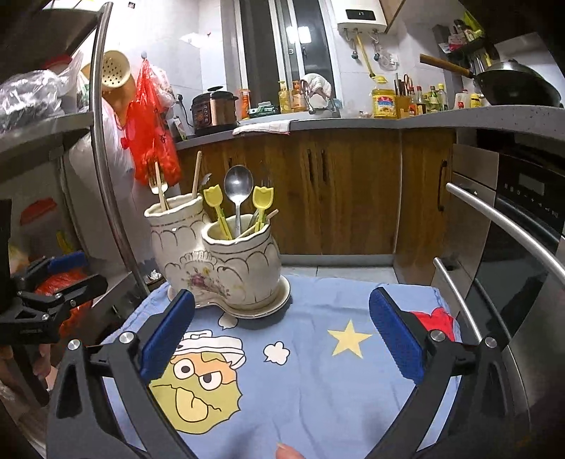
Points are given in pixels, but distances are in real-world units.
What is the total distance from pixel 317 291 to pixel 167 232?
0.213 metres

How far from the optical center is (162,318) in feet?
0.265

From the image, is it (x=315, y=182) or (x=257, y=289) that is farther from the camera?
(x=315, y=182)

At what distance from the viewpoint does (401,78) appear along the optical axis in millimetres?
973

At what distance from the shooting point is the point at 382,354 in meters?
0.188

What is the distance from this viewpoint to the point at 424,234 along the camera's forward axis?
0.654m

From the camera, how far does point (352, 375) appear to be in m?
0.175

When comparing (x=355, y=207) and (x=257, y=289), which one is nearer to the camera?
(x=257, y=289)

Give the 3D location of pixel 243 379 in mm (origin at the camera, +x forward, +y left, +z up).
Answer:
(186, 38, -153)

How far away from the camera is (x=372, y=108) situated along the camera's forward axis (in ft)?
3.905

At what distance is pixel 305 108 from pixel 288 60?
1.613 ft

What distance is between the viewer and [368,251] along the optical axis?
1111 mm

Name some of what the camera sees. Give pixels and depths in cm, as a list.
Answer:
- steel spoon [238,190]: 28.1 cm

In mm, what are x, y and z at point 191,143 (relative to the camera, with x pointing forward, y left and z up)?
(1037, 477, 479)

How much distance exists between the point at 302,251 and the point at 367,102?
3.535ft

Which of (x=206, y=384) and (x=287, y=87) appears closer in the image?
(x=206, y=384)

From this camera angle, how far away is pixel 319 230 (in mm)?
1121

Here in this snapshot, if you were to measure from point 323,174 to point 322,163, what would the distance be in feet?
0.185
